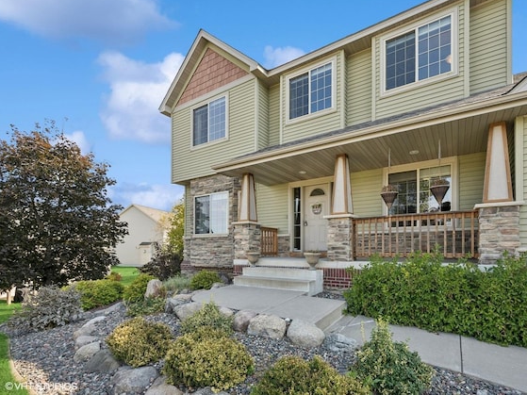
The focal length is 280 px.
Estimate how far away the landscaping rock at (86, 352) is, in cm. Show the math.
Opposite edges: (74, 361), (99, 341)
Actual span ≈ 43.3 cm
Span in pixels = √((99 - 74)² + (361 - 341)²) = 32 px
Depth = focal length × actual span / span in pixels = 280 × 43.3 / 32 = 378.9 cm
